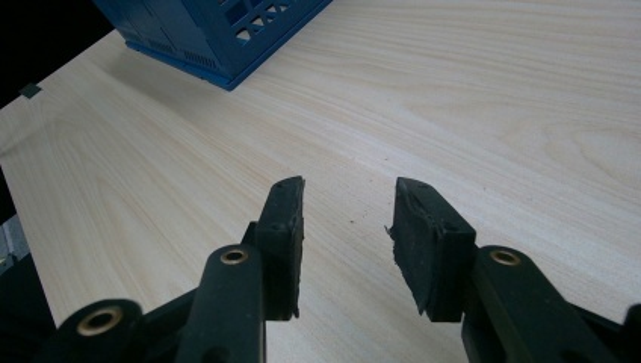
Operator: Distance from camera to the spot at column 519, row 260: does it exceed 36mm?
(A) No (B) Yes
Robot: (B)
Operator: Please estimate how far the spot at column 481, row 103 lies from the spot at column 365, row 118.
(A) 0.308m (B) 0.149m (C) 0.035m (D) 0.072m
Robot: (D)
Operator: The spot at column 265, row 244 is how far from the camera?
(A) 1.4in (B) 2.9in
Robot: (B)
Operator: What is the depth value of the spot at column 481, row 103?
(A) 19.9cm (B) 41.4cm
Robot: (A)
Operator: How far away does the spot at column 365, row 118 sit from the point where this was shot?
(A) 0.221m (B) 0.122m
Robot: (A)
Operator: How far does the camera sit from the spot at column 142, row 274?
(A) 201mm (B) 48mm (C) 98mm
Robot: (A)
